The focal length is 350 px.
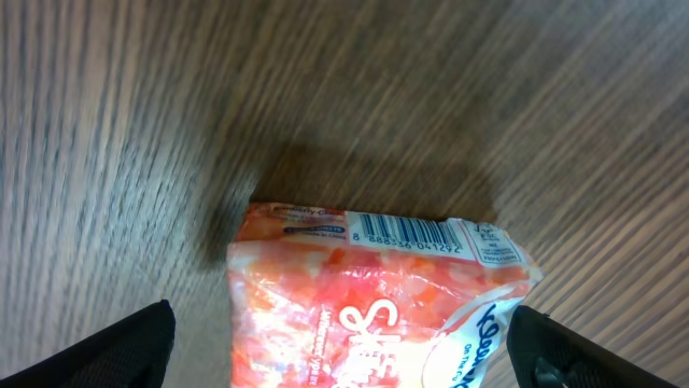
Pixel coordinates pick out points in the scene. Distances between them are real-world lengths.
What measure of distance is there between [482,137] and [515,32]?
2.5 cm

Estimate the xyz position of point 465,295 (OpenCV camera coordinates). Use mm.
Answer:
(29, 24, 82)

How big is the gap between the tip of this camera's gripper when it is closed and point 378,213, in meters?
0.03

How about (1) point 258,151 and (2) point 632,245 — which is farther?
(2) point 632,245

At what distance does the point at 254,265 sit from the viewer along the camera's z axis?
0.08m

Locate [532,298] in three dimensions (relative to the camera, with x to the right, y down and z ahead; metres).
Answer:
(0.067, 0.037, 0.122)

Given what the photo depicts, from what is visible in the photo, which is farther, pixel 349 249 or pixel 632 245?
pixel 632 245

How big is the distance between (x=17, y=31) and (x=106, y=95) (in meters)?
0.02

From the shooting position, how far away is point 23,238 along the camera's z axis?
0.10m

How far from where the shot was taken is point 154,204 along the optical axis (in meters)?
0.10

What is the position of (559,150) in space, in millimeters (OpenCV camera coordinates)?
(59, -12, 94)

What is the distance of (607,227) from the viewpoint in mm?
109

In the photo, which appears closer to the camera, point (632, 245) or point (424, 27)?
point (424, 27)

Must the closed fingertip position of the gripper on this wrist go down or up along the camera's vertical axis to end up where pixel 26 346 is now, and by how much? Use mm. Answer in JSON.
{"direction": "down", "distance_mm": 20}

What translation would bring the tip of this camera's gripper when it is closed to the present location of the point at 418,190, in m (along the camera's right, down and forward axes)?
(0.022, -0.036, 0.004)

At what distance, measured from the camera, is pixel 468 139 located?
91 millimetres

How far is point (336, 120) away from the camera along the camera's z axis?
0.09 meters

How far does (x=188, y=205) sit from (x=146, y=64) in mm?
38

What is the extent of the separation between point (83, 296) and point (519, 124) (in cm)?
14.2

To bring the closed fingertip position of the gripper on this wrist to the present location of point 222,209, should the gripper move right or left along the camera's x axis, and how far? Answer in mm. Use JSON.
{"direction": "left", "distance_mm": 33}

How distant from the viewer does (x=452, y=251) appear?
0.09m

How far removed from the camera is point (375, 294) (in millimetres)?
80

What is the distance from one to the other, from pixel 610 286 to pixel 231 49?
0.469ft

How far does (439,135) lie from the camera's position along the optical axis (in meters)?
0.09

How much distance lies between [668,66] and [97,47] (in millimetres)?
134
